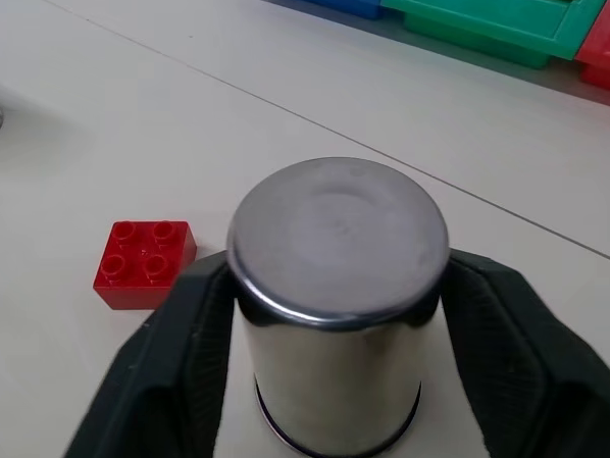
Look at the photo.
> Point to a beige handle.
I can't spot any beige handle.
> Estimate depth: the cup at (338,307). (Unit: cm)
7.5 centimetres
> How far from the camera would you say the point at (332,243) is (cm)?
8.5 centimetres
